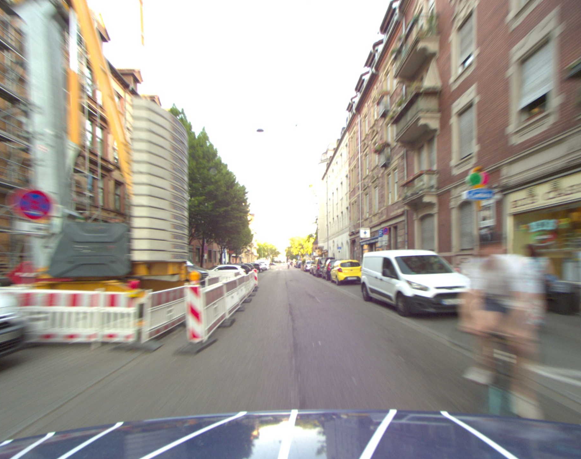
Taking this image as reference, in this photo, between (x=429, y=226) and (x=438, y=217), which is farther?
(x=429, y=226)

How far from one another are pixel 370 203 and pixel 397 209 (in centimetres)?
631

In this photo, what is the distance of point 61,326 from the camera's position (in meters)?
7.66

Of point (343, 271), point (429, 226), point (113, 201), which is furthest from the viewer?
point (113, 201)

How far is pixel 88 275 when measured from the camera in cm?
739

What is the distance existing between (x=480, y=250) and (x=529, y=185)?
112 inches

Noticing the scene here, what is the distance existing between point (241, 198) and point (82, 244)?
2066 centimetres

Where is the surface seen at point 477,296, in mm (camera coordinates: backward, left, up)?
(-2481, -1644, -589)

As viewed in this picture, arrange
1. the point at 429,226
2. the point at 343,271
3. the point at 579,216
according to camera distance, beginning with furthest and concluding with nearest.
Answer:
1. the point at 343,271
2. the point at 429,226
3. the point at 579,216

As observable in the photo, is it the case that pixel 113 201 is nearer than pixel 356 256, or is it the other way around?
pixel 113 201

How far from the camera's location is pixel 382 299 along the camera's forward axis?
8421mm

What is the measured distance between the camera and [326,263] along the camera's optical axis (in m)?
26.4

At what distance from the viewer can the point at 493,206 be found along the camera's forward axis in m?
9.81

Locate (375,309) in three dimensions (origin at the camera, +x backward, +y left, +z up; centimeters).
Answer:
(-917, -278, -262)

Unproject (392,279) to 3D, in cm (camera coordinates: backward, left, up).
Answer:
(-800, -286, -143)

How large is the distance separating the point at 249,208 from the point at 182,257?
87.5 feet

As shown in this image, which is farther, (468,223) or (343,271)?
(343,271)

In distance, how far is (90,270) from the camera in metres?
7.38

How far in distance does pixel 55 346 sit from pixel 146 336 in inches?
58.7

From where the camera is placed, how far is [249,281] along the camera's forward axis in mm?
13500

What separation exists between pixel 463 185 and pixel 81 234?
42.0ft

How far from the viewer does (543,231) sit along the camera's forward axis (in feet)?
28.9

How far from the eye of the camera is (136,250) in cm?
718
